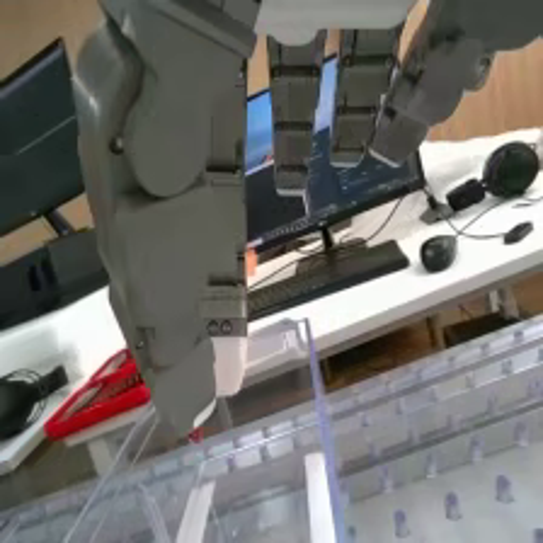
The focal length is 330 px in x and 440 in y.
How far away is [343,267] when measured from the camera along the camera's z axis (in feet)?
2.54

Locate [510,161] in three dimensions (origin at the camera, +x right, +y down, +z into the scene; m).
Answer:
(0.566, -0.199, 0.792)

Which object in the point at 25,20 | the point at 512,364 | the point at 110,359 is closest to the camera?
the point at 512,364

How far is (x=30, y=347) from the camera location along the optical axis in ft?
2.74

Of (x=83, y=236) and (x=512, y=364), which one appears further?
(x=83, y=236)

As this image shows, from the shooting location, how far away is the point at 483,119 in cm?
235.6

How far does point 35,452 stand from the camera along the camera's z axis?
25.18 inches

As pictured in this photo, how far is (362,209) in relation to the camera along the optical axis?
87.3cm

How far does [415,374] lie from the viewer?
0.25m

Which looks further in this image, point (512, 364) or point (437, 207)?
point (437, 207)

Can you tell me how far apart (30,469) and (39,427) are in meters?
0.09

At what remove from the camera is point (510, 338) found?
24.3 centimetres

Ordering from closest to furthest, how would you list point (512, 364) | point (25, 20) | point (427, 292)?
1. point (512, 364)
2. point (427, 292)
3. point (25, 20)

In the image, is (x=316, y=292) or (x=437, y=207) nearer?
(x=316, y=292)

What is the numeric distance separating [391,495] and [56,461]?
23.54 inches

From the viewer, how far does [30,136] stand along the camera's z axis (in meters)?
1.02

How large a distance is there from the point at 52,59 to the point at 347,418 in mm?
1149

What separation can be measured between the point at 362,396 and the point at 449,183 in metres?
0.84

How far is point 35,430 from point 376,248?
789mm

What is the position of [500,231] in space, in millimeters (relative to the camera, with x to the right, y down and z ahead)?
(444, -58, 648)

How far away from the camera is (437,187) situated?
0.93m

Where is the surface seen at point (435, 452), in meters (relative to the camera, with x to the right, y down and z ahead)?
(0.089, 0.076, 0.184)

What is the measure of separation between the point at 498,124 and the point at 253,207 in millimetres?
2293
